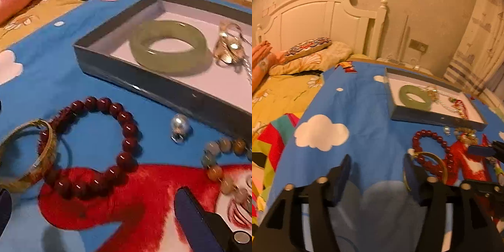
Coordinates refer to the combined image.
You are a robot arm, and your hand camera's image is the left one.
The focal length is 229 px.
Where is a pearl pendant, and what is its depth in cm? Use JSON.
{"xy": [180, 125], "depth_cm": 15.2}
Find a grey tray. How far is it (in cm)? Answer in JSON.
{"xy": [203, 105], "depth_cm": 14.6}
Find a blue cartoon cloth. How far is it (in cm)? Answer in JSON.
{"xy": [36, 79], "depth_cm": 23.4}
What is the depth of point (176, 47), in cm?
22.0
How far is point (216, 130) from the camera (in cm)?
15.2
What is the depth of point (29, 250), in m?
0.128
